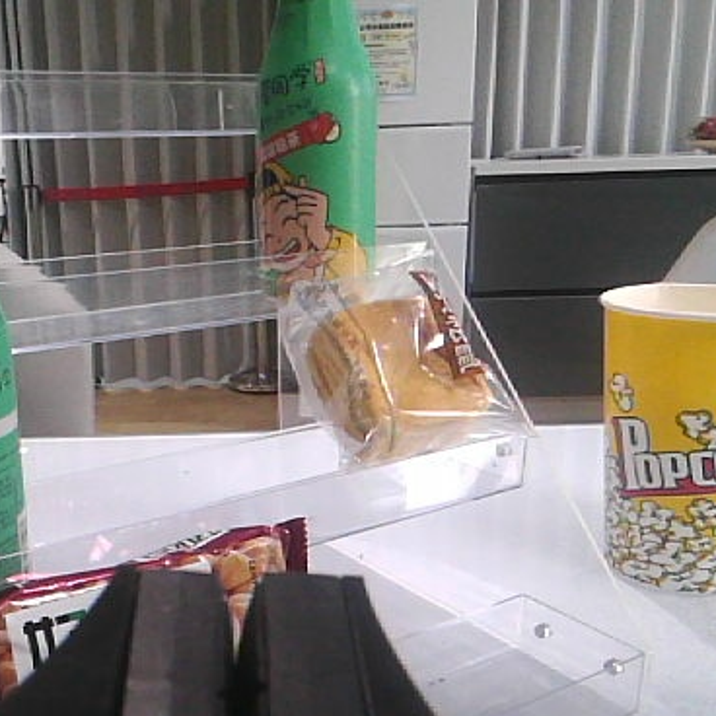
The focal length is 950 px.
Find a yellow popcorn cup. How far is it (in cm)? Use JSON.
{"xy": [697, 436], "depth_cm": 55.6}
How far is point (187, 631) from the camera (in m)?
0.10
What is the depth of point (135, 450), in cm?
90.8
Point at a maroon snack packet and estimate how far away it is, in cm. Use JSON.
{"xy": [37, 623], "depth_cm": 33.1}
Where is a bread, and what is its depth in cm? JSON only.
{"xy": [397, 370], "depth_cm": 45.9}
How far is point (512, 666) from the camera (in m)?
0.52
